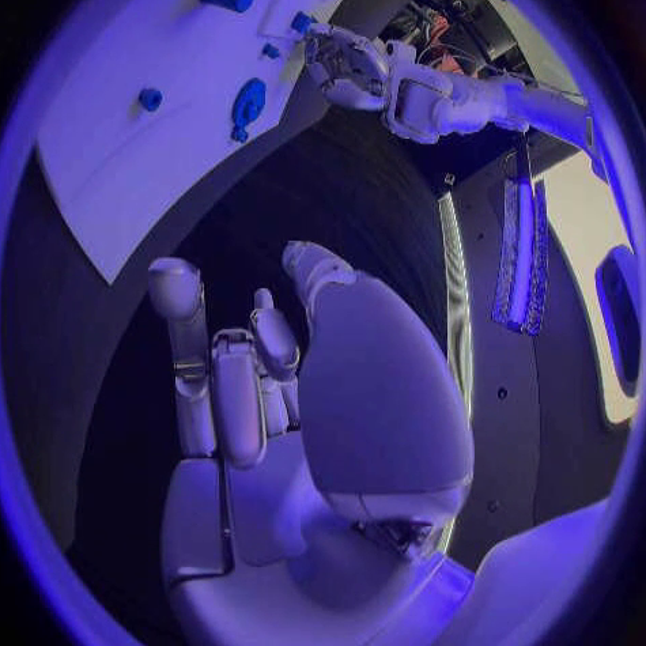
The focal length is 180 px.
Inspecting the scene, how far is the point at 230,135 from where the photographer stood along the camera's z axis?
199 millimetres

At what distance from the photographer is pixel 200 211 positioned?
0.27 meters

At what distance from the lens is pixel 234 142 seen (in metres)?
0.22

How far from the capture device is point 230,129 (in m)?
0.19

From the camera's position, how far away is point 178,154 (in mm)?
132

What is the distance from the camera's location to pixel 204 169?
199 mm
